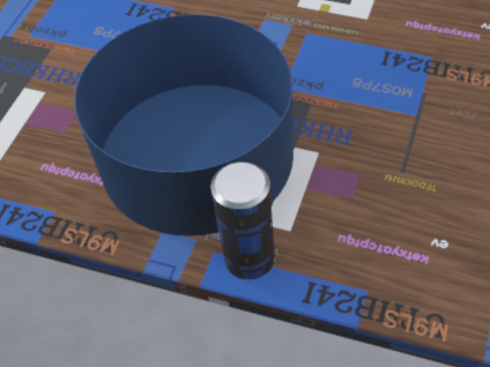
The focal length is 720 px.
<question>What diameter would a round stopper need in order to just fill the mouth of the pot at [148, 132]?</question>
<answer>223 millimeters</answer>
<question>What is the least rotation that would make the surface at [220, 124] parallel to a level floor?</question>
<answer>0°</answer>
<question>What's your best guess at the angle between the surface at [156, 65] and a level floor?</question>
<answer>90°</answer>
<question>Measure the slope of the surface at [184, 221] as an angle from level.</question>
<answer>90°</answer>
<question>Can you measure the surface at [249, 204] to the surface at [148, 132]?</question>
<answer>273 millimeters</answer>
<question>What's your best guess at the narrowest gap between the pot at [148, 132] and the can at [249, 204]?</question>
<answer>18 millimeters</answer>
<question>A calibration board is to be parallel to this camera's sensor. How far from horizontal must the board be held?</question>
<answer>38°</answer>
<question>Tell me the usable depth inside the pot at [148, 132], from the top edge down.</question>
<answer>109 millimeters</answer>
